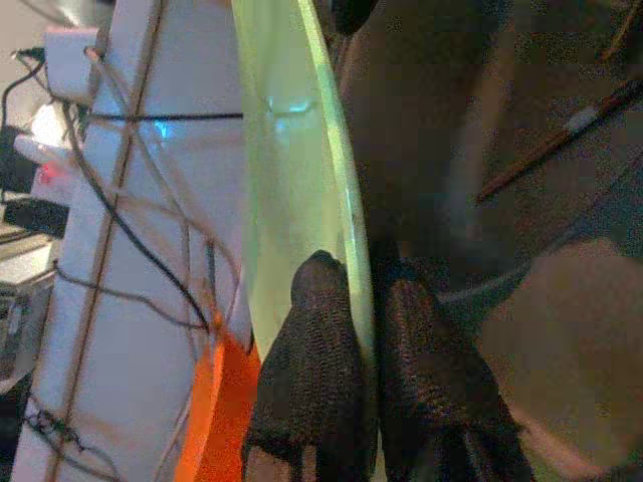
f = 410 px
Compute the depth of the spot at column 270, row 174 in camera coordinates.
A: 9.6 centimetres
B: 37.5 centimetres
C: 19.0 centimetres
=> C
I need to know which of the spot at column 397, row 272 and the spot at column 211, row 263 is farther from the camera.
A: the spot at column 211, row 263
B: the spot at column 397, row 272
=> A
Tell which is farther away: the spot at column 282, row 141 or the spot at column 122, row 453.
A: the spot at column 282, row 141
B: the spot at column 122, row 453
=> B
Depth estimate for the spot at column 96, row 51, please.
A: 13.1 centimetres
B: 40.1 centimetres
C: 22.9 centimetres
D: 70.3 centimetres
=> B
